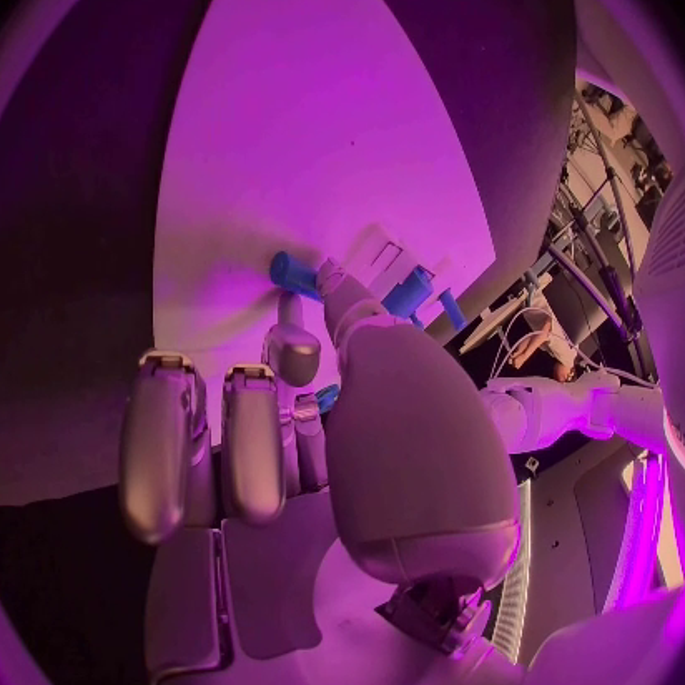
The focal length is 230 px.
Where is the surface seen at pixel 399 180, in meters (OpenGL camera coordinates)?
(0.032, 0.071, -0.108)

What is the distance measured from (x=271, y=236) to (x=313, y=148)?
0.038 metres

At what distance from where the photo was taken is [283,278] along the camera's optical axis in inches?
4.24

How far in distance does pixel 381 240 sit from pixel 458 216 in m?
0.088

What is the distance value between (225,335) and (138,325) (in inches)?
2.09

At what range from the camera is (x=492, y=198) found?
168 millimetres

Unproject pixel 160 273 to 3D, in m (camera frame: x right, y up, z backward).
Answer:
(-0.079, 0.025, -0.076)

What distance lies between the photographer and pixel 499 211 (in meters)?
0.194

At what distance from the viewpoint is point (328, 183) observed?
0.092 m

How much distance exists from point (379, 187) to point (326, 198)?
0.030m

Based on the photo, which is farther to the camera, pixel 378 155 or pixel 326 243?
pixel 326 243

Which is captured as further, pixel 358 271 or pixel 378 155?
pixel 358 271

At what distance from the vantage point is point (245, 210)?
0.265 ft

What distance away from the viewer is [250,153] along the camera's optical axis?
0.066 metres

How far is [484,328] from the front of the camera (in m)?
1.473

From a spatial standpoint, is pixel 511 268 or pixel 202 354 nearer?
pixel 202 354

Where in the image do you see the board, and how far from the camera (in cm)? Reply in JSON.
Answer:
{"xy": [326, 128], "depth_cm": 7.2}

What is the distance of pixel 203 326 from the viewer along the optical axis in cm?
11.4
